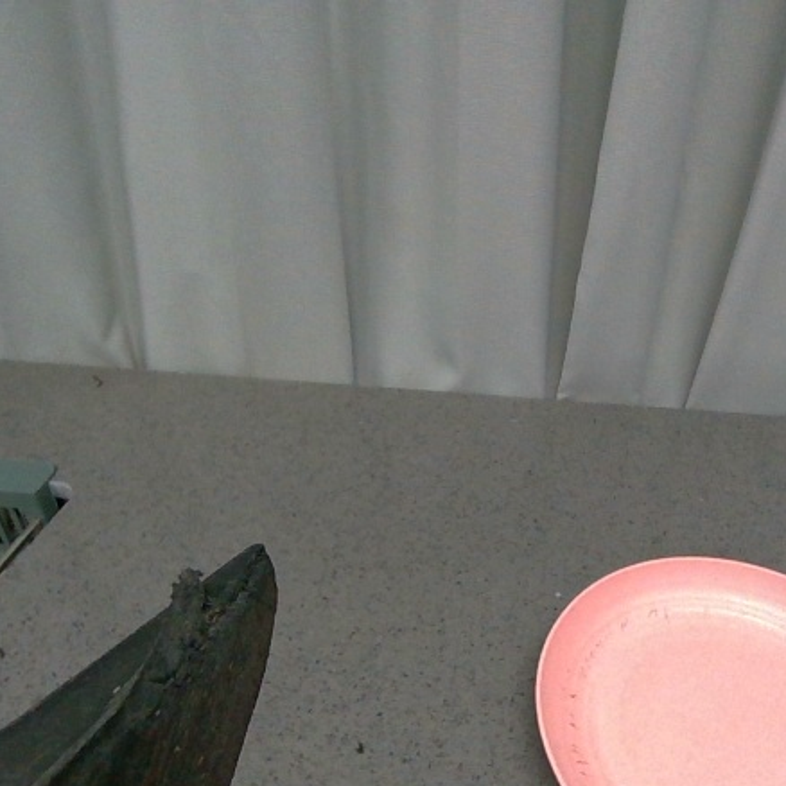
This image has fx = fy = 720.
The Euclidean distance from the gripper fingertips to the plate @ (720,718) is 35 cm.
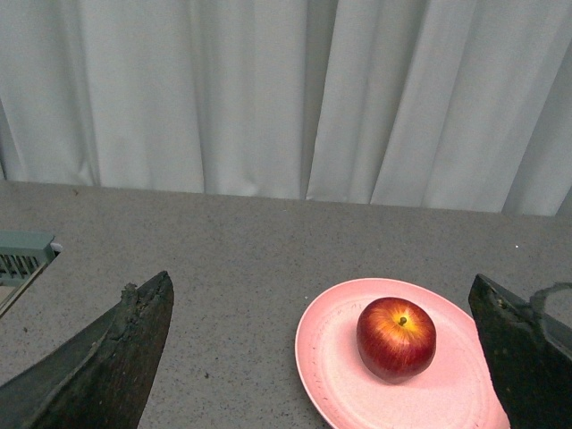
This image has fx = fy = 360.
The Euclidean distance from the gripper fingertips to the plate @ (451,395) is 35 cm.
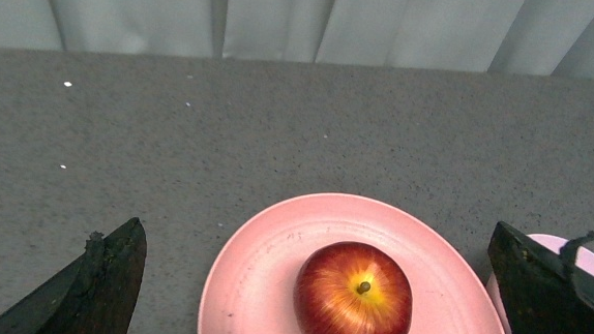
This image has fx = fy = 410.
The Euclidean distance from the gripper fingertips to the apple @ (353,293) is 17 cm.
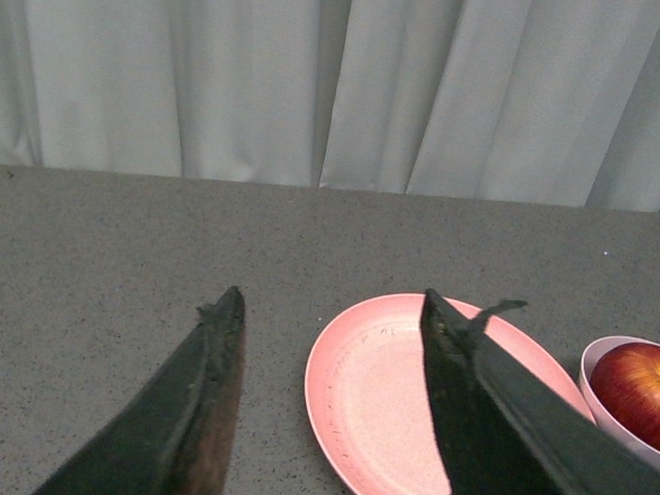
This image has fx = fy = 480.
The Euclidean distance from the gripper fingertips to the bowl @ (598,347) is 43 cm.
